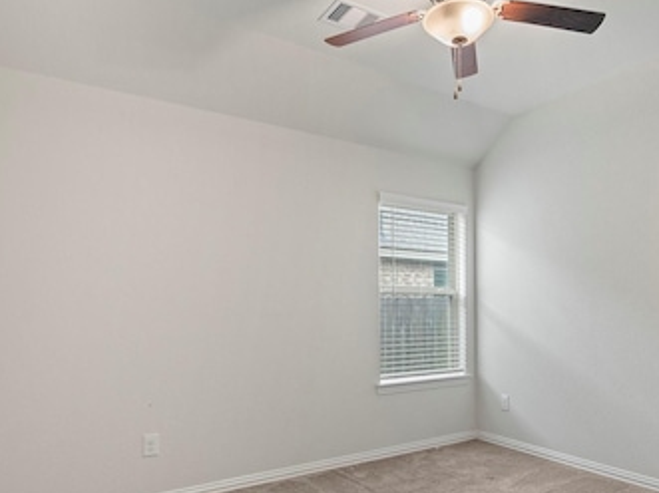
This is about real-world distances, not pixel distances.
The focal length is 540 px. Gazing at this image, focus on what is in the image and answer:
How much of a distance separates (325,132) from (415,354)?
190 cm

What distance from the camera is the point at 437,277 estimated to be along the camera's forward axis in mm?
4588

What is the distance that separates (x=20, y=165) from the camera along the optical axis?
10.6 feet

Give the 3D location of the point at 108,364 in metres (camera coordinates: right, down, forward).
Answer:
(-1.22, 0.70, 3.30)

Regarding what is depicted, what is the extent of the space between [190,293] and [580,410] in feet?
9.15

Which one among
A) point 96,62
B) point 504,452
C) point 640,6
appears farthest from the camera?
point 504,452

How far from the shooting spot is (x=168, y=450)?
133 inches

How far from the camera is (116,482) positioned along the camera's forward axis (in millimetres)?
3225

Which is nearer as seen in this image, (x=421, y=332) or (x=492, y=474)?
(x=492, y=474)

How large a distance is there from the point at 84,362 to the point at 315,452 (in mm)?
1594

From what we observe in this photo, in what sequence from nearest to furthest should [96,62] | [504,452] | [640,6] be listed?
[640,6] → [96,62] → [504,452]

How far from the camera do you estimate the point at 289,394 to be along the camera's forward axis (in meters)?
3.77

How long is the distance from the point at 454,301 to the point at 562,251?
3.78 ft

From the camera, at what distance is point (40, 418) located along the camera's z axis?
10.2 ft

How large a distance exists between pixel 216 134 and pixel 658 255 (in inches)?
116

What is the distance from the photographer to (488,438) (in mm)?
4348

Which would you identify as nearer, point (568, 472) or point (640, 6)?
point (640, 6)

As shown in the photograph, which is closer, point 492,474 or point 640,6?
point 640,6

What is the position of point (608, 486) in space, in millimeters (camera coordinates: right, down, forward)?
(1812, 1562, 3112)

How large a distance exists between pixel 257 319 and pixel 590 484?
2.48 meters

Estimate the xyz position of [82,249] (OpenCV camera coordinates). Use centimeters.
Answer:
(-134, 4, 331)

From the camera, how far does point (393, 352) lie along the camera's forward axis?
4.27 meters

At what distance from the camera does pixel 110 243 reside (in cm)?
338
